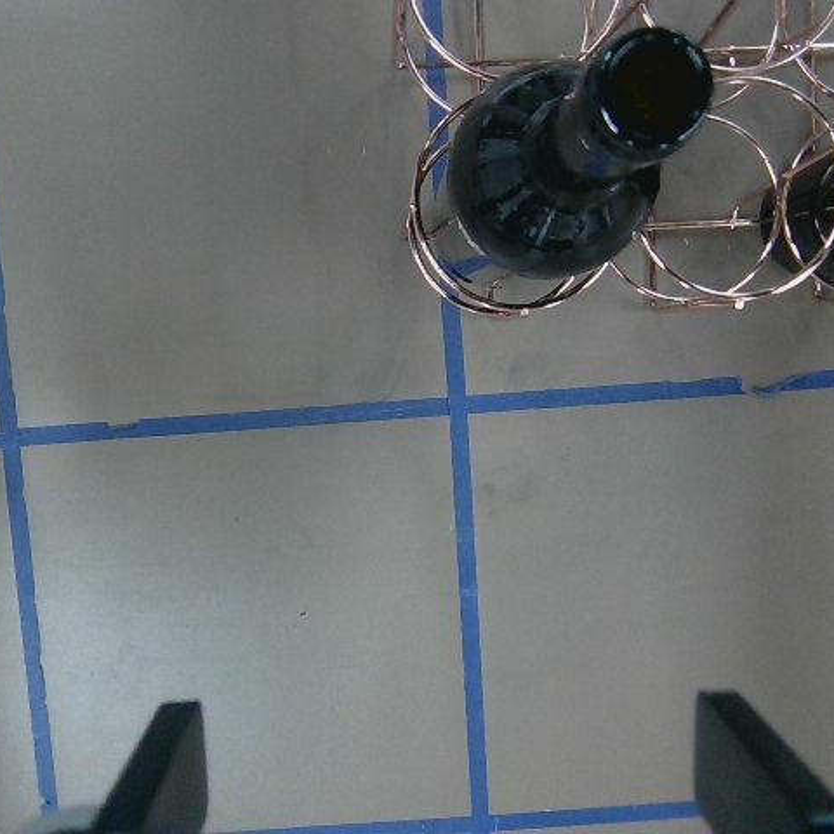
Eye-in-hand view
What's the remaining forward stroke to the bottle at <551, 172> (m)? ~0.079 metres.
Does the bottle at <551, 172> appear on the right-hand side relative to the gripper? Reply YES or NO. YES.
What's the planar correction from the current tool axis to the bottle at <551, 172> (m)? Right by 0.035 metres, up by 0.121 metres.
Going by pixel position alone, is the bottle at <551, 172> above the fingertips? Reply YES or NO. YES.
